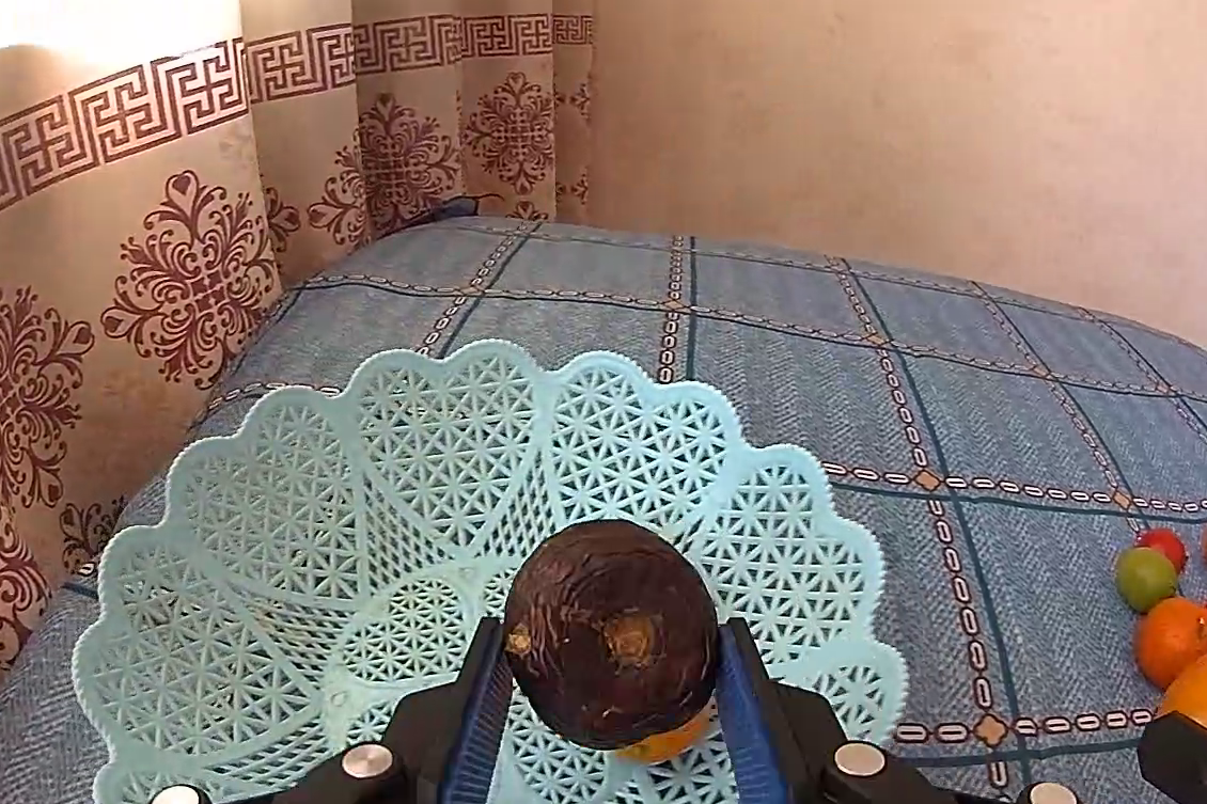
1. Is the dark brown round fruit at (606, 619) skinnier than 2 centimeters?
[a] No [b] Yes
[a]
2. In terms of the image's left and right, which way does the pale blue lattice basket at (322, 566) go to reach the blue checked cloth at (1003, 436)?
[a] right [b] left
[a]
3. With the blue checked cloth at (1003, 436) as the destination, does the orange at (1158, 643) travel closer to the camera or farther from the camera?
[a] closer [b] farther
[b]
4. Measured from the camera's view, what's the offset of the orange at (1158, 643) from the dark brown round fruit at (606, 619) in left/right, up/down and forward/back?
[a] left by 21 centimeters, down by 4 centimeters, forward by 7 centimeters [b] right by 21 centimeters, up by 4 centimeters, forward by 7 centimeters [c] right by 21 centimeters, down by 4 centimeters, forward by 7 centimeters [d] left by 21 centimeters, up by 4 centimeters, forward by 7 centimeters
[c]
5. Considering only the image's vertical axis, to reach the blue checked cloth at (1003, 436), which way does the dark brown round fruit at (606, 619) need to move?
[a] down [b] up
[b]
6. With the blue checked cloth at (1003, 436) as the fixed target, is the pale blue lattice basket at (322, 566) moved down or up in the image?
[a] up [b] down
[a]
